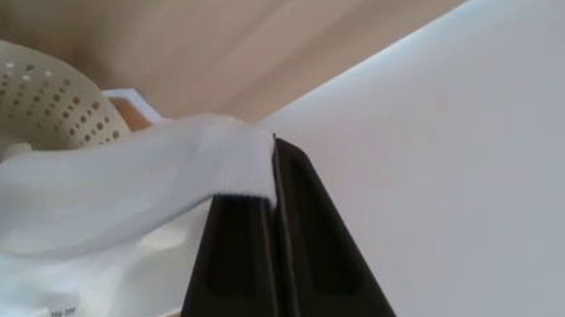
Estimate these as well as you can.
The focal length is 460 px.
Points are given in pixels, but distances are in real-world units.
> Quick check: how far is the spot at (512,167) from the spot at (61,21)?
96.8 centimeters
> Quick check: how far is the spot at (519,2) from the spot at (467,72)?
13.2 centimeters
> Quick check: how far is the spot at (180,10) from the spot at (467,65)?
58.2 centimeters
